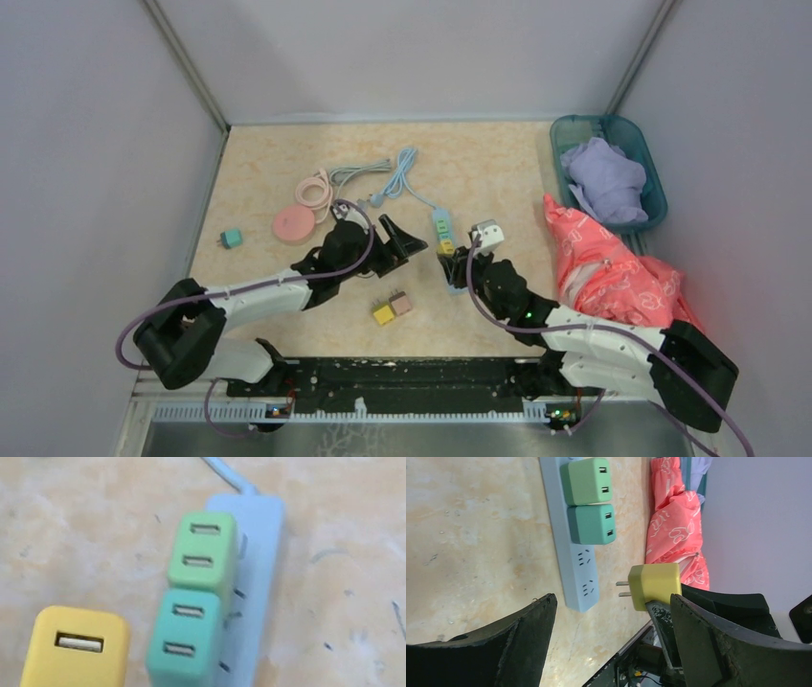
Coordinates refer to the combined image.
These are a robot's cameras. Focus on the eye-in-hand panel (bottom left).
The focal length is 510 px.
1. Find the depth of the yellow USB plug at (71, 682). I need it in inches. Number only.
4.7
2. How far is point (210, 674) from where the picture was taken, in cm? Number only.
21.2
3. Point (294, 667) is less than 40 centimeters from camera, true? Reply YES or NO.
YES
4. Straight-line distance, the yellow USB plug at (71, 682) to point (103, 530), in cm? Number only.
23.1
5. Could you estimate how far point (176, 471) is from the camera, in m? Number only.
0.365
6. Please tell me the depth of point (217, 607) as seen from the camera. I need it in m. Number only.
0.218
